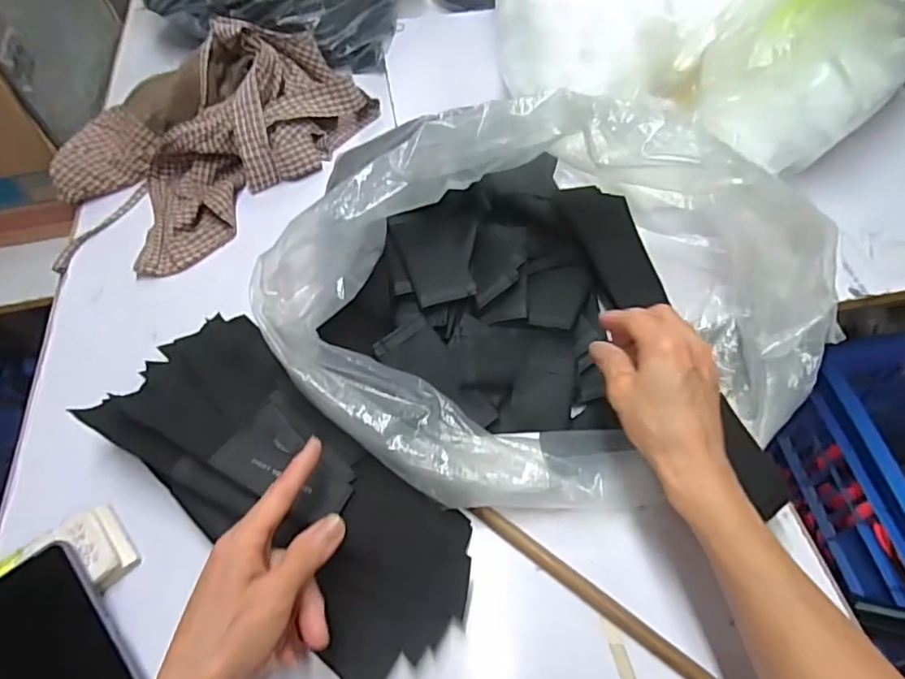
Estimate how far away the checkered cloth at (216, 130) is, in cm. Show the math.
Opposite edges: (54, 267), (320, 49)
Actual span ~ 40.8 cm
Span in pixels = sqrt((320 - 54)**2 + (267 - 49)**2) = 344 px
Focal length ~ 560 px
Depth = focal length * actual span / span in pixels = 560 * 40.8 / 344 = 66.4 cm
